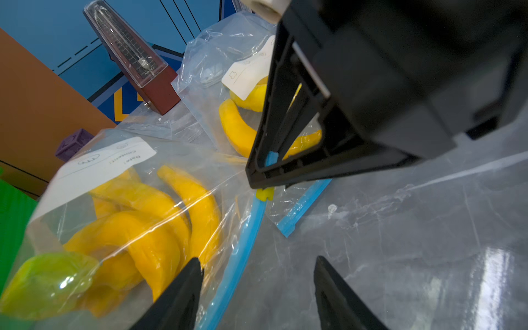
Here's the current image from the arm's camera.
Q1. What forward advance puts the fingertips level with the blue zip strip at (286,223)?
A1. 6.9 centimetres.

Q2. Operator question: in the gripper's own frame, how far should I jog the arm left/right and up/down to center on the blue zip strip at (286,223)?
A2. 2.7 centimetres right / 4.0 centimetres down.

